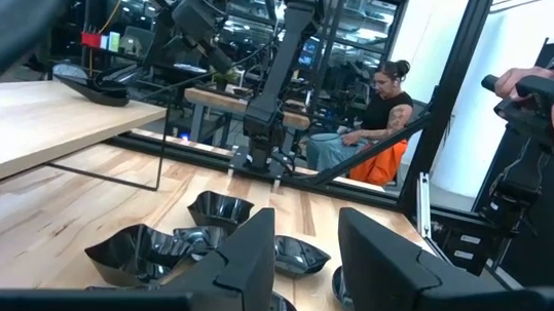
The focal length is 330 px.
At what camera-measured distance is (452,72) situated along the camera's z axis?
68.5cm

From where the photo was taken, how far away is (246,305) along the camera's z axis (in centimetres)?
6.0

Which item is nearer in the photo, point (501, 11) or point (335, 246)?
point (335, 246)

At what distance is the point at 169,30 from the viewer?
50.6 centimetres

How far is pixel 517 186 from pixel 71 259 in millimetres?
863

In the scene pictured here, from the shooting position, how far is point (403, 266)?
66 mm

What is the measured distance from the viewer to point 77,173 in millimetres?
572

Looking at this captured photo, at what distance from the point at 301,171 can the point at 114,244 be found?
54.9cm

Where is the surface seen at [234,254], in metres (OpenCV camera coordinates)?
(-0.009, 0.022, 0.072)

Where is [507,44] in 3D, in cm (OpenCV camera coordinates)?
(232.5, -111.8, 335.4)

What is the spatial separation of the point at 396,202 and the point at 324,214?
0.704ft

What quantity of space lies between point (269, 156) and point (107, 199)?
0.352 m

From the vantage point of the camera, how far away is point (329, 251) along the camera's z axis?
1.692ft

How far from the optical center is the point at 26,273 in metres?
0.330

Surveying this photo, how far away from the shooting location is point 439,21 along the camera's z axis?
3.665 metres

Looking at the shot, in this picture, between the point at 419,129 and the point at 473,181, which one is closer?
the point at 419,129

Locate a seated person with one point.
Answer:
(384,114)

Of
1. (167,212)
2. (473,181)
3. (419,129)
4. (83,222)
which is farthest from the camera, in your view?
(473,181)
